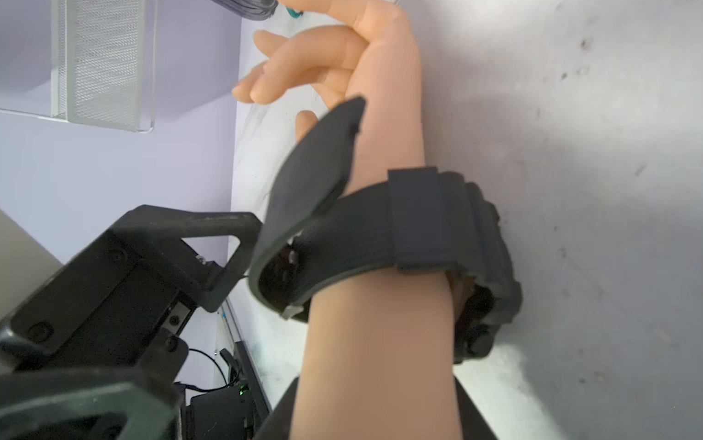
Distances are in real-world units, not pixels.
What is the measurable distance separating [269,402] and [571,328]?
0.33 m

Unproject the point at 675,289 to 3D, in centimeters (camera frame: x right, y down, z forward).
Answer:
(7.5, 1.5, 6.6)

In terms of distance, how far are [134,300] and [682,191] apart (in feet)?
0.70

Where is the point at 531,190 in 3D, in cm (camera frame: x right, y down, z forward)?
(5.7, -0.9, 9.4)

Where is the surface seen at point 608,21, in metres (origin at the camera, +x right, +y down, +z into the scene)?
(0.068, -0.049, 0.076)

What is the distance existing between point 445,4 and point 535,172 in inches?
3.11

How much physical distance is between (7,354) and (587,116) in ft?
0.71

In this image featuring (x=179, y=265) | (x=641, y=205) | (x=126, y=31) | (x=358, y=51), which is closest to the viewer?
(x=641, y=205)

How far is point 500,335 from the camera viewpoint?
0.348 feet

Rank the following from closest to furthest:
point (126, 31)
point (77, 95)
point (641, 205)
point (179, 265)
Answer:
point (641, 205) → point (179, 265) → point (77, 95) → point (126, 31)

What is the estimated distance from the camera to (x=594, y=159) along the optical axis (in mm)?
79

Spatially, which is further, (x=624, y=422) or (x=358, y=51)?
(x=358, y=51)

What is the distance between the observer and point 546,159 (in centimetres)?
9.0

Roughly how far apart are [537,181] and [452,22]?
0.07m

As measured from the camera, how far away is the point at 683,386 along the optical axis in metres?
0.07

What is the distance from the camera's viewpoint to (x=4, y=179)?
478 mm

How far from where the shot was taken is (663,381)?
68 millimetres

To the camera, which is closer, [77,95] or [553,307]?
[553,307]

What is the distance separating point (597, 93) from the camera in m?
0.08

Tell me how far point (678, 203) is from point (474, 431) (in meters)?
0.07

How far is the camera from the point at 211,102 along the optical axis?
0.57 metres

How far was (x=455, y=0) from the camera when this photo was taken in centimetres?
12.1

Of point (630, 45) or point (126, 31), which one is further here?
point (126, 31)
